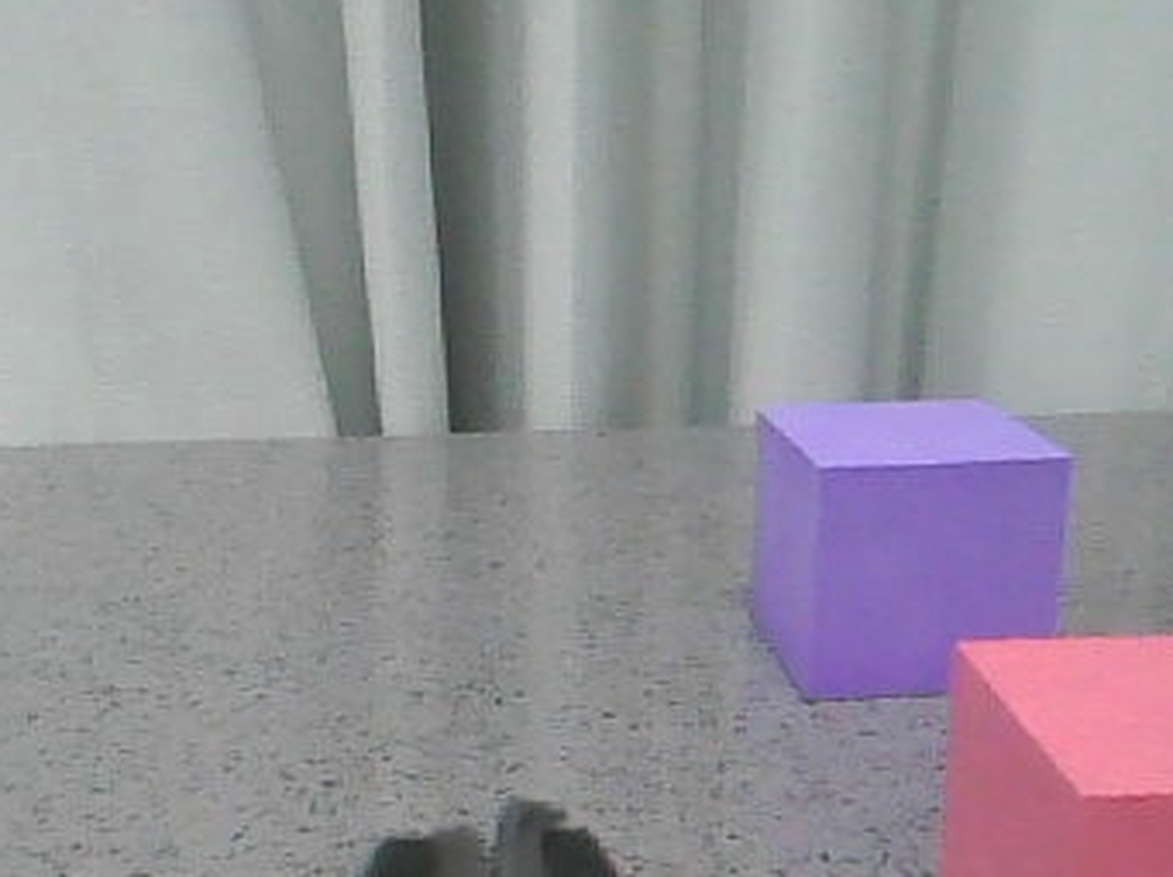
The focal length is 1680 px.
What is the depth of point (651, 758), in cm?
38.3
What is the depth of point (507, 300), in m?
0.671
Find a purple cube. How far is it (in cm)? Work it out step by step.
Location: (909, 541)
Endpoints: (758, 550), (1064, 550)
Apparent size = 1064 - 758 = 306 px
True size ≈ 7.7 cm
Depth = focal length * true size / apparent size = 1680 * 7.7 / 306 = 42.3 cm
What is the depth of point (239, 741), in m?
0.395
